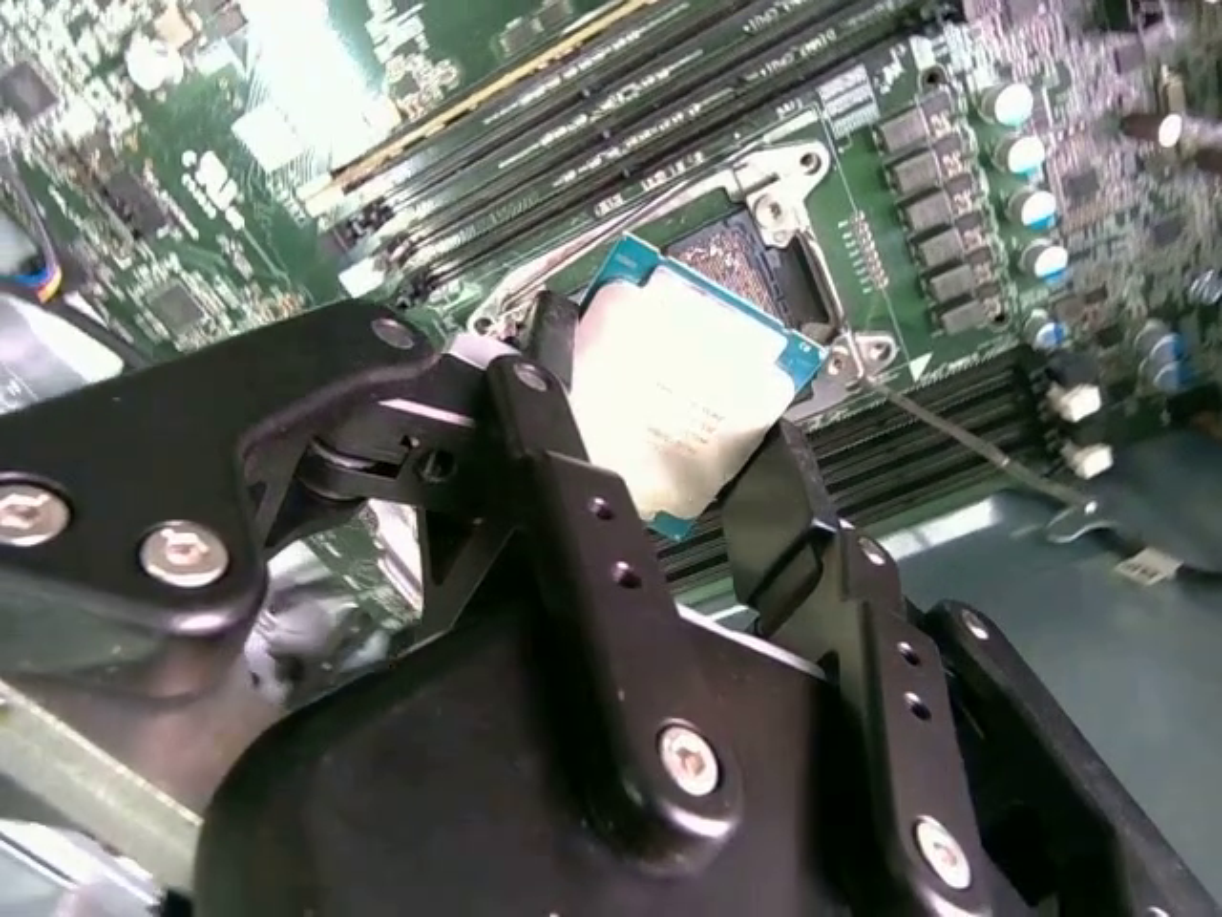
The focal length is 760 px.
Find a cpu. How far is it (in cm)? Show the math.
Location: (678, 392)
Endpoints: (576, 341), (755, 446)
Span in the image = sqrt((755 - 576)^2 + (446 - 341)^2) = 208 px
Physical span: about 4.2 cm
Distance from the camera = focal length * physical span / span in the image = 760 * 4.2 / 208 = 15.3 cm
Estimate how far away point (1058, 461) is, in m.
0.213
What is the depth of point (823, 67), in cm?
17.3
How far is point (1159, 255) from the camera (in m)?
0.194
